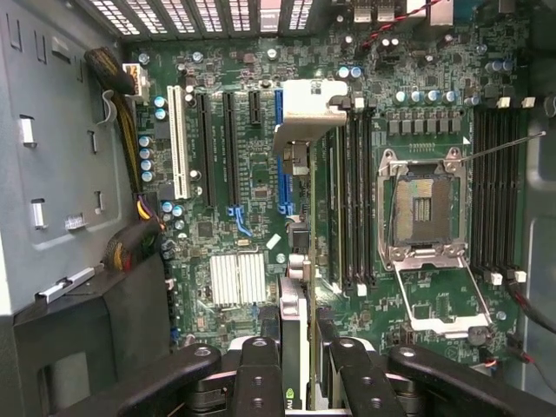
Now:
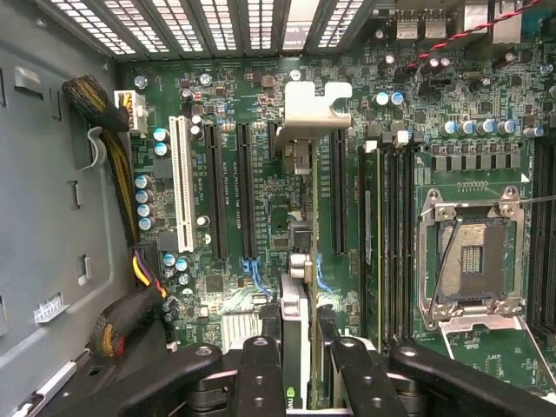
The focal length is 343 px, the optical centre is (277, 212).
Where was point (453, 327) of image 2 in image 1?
[406, 265]
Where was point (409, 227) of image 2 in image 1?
[368, 181]
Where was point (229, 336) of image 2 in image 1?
[217, 275]
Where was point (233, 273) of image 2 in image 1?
[221, 220]
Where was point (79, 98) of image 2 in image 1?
[97, 63]
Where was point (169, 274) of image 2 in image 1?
[167, 219]
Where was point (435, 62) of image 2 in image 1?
[387, 42]
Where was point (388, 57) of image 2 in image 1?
[347, 38]
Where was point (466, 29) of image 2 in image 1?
[407, 13]
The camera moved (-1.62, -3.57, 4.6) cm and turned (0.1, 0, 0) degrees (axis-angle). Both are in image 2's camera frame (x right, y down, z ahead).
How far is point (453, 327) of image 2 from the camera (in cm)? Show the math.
In image 1: (406, 265)
Lens distortion: small
With the camera's turn undone = (406, 265) rotated by (-0.1, 0, 0) degrees = (406, 266)
Parallax in y = 266 - 327 = -61 px
Pixels from centre = 266 - 212 = 54 px
Depth = (focal length * move down - pixels from centre * move ahead) / parallax = (343 * (-3.57) - 54 * 4.6) / (-61) = (-1224.51 - 248.4) / (-61) = -1472.91 / (-61) = 24.1 cm
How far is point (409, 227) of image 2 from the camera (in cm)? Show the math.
In image 1: (368, 181)
Lens distortion: small
With the camera's turn undone = (368, 181) rotated by (-0.1, 0, 0) degrees = (368, 182)
Parallax in y = 182 - 227 = -45 px
Pixels from centre = 182 - 212 = -30 px
Depth = (focal length * move down - pixels from centre * move ahead) / parallax = (343 * (-3.57) - (-30) * 4.6) / (-45) = (-1224.51 - (-138)) / (-45) = -1086.51 / (-45) = 24.1 cm
